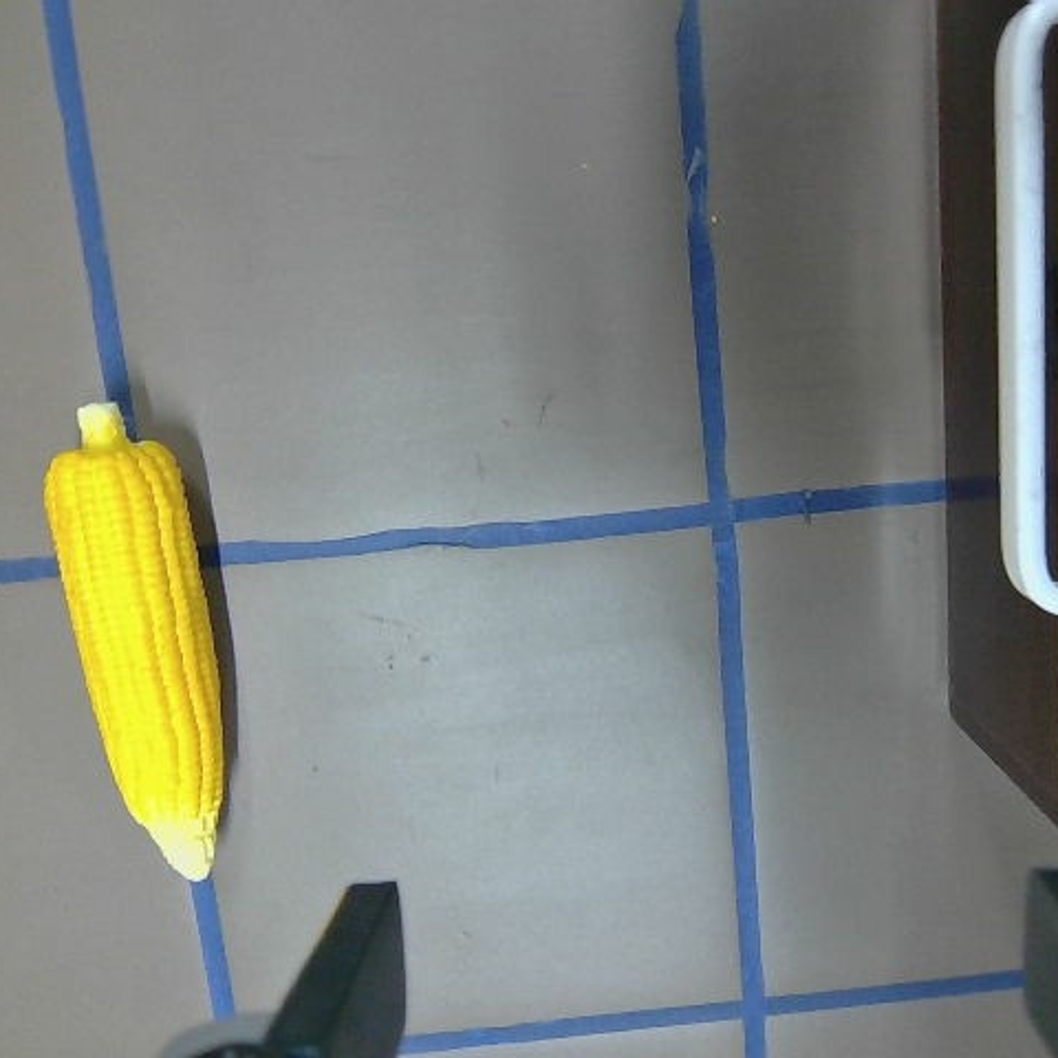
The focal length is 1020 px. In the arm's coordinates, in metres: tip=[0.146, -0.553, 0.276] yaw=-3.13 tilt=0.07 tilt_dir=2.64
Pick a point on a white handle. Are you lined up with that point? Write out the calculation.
White handle: pixel (1021, 197)
Where the gripper would land: (621, 569)
Gap right in the picture ≈ 0.099 m
Gap up in the picture ≈ 0.127 m
Picture right, in the arm's axes = (cos(yaw), sin(yaw)) = (cos(-3.13), sin(-3.13)) = (-1.000, -0.012)
Picture up, in the arm's axes = (-sin(yaw), cos(yaw)) = (0.012, -1.000)
Move = gap right × picture right + gap up × picture up = 0.099 × (-1.000, -0.012) + 0.127 × (0.012, -1.000) = (-0.097, -0.128) m
New position = tip + move = (0.146, -0.553) + (-0.097, -0.128) = (0.049, -0.681) m
Length of the move = √((-0.097)² + (-0.128)²) = 0.161 m
Lined up (within 0.02 m)? 0.161 ≥ 0.02, so no
